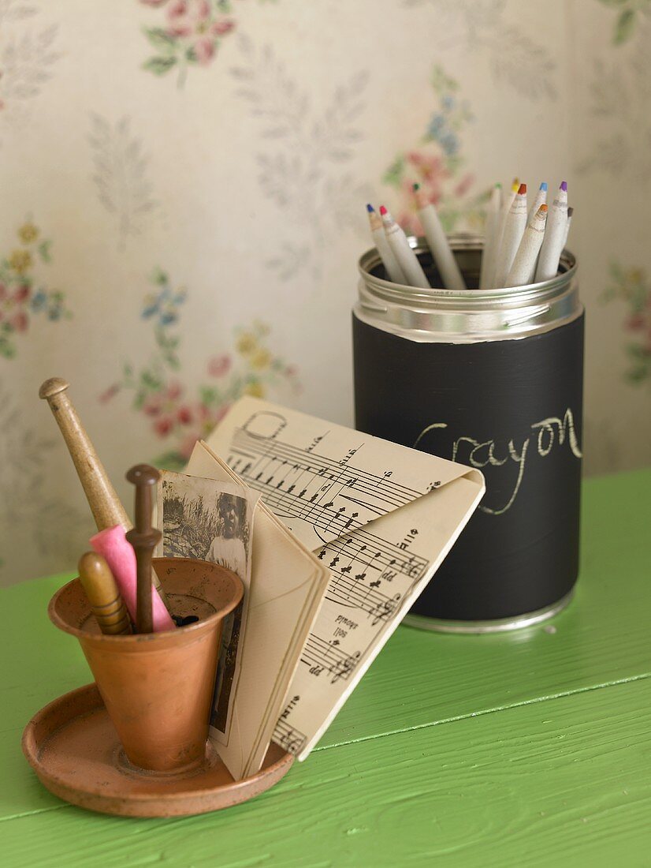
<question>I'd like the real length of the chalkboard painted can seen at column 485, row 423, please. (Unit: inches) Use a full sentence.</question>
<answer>The length of the chalkboard painted can seen at column 485, row 423 is about 5.9 inches.</answer>
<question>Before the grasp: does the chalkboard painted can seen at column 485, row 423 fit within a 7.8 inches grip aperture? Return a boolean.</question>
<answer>true</answer>
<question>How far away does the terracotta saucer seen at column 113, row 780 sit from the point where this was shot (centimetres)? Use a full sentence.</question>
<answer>The range from the camera to the terracotta saucer seen at column 113, row 780 is 51.2 centimetres.</answer>
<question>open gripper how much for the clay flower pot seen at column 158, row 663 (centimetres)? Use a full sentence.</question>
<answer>The physical width of the clay flower pot seen at column 158, row 663 comes out to 6.9 centimetres.</answer>
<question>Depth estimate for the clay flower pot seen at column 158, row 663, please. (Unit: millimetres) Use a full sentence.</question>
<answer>The clay flower pot seen at column 158, row 663 is at a depth of 485 millimetres.</answer>
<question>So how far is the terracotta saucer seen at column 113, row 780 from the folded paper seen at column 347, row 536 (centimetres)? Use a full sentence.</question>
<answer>The actual distance between the terracotta saucer seen at column 113, row 780 and the folded paper seen at column 347, row 536 is close to 11.8 centimetres.</answer>
